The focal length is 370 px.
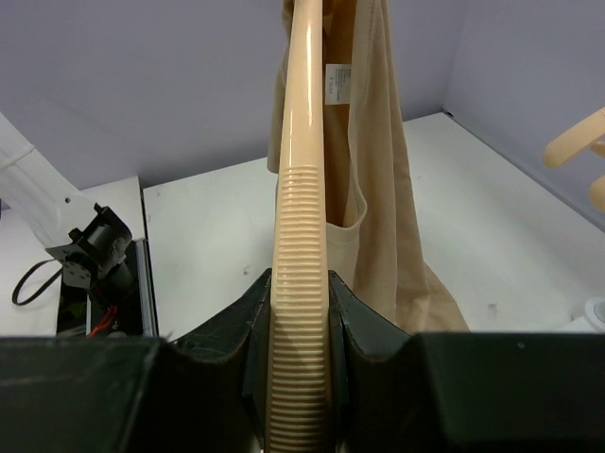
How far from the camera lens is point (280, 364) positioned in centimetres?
9.8

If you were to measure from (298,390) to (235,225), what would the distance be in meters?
0.568

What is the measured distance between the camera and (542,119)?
0.678 meters

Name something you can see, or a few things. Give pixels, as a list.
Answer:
- sewn-in label (337, 83)
- hanger (301, 141)

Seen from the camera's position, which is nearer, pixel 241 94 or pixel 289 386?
pixel 289 386

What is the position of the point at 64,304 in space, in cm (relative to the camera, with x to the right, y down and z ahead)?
(-34.6, 11.7, 54.5)

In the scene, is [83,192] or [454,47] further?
[454,47]

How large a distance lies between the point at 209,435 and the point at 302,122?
3.68 inches

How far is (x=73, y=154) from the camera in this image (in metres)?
0.679

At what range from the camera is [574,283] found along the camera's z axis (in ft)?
1.741

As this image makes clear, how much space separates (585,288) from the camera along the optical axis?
1.717 ft

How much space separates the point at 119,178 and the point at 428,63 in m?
0.709

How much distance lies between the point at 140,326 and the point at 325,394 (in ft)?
1.584

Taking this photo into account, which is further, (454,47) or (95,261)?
(454,47)

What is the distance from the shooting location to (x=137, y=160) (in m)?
0.732

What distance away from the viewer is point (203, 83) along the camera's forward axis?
680mm

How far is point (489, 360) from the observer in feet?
0.106

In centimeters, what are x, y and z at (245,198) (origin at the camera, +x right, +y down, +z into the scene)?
(-10.1, -5.0, 70.1)
